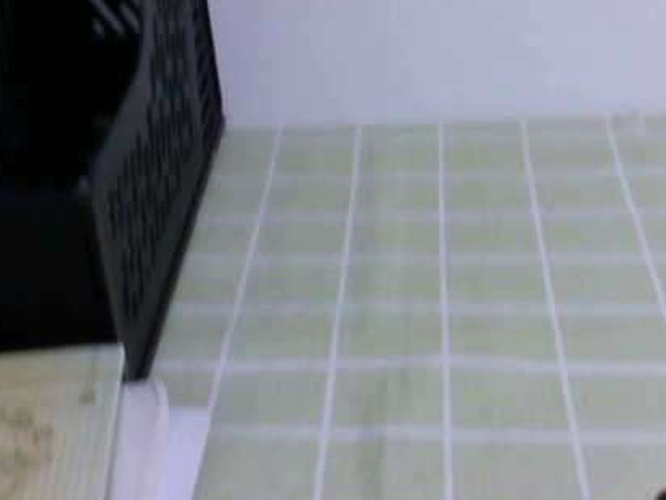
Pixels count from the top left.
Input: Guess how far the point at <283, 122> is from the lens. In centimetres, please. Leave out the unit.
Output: 60.2
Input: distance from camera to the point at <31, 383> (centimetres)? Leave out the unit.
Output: 33.0
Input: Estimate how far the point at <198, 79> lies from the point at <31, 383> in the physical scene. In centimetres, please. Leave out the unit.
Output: 24.3
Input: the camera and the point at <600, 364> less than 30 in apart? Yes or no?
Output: yes
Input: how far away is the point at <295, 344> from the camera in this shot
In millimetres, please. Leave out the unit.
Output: 428
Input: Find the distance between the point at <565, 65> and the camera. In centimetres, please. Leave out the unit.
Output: 57.3
